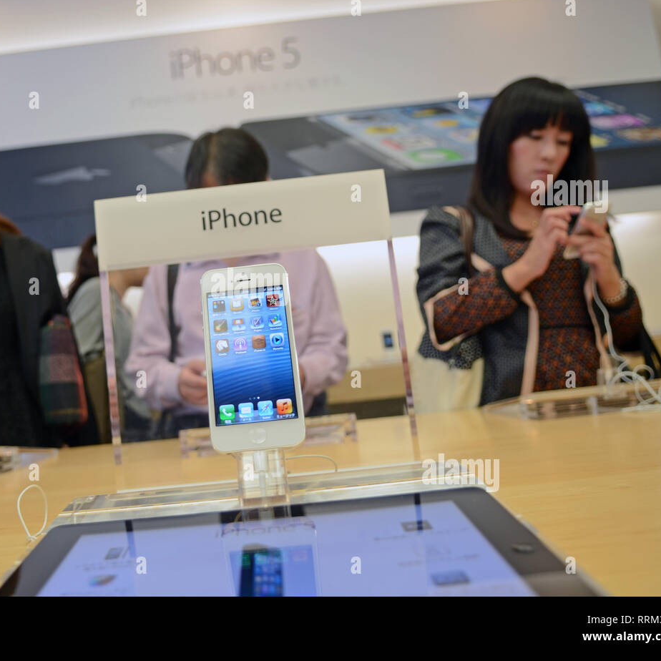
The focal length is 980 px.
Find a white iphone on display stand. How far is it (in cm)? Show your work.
Location: (252, 359)
Edges: (242, 268), (259, 448)
Size in pixels = √((259 - 242)² + (448 - 268)²) = 181 px
Actual size ≈ 12.3 cm
Distance = focal length · actual size / size in pixels = 980 · 12.3 / 181 = 66.6 cm
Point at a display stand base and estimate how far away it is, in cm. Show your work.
Location: (236, 502)
Edges: (54, 521), (470, 476)
Size in pixels = √((470 - 54)² + (521 - 476)²) = 418 px
Actual size ≈ 26.1 cm
Distance = focal length · actual size / size in pixels = 980 · 26.1 / 418 = 61.2 cm
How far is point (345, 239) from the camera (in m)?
0.846
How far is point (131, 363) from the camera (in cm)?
88.7
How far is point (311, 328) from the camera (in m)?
0.895
